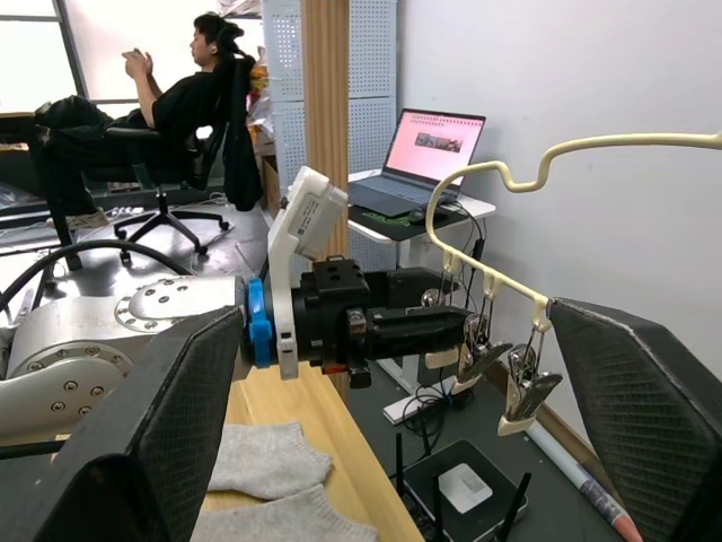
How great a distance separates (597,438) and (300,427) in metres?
0.397

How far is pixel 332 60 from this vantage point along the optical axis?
447mm

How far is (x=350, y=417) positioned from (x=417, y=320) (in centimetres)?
25.8

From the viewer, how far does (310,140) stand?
476mm

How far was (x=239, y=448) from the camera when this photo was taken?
0.425m

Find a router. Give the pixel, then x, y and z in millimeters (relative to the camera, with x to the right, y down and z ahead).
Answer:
(461, 488), at (233, 517, 1046)

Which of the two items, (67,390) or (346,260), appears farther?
(346,260)

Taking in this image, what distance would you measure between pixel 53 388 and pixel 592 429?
22.0cm

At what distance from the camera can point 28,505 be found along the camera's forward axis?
0.053m

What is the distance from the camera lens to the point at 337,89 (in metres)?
0.462

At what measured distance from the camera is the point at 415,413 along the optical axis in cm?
131.8

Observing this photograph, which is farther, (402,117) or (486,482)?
(402,117)

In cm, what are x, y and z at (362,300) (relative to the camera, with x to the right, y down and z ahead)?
(-0.1, 1.7, 25.0)

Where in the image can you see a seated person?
(169,92)

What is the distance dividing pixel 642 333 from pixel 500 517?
3.566 ft

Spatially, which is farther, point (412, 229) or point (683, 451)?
point (412, 229)

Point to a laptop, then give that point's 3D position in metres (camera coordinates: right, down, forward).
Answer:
[429, 146], at (0.210, -0.398, 1.412)

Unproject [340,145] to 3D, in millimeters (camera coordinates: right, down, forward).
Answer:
(-26, -138, 486)

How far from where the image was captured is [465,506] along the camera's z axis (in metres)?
1.007

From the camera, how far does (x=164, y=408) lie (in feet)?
0.214
